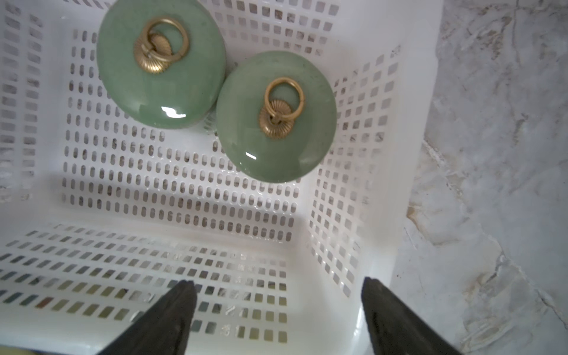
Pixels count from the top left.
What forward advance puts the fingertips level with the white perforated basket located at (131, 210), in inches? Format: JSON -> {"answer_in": 4.5}
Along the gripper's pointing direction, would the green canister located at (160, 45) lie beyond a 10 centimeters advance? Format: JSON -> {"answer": false}
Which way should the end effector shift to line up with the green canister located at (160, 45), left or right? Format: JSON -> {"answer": "left"}
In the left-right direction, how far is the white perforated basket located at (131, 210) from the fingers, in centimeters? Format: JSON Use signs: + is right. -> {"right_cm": -16.3}
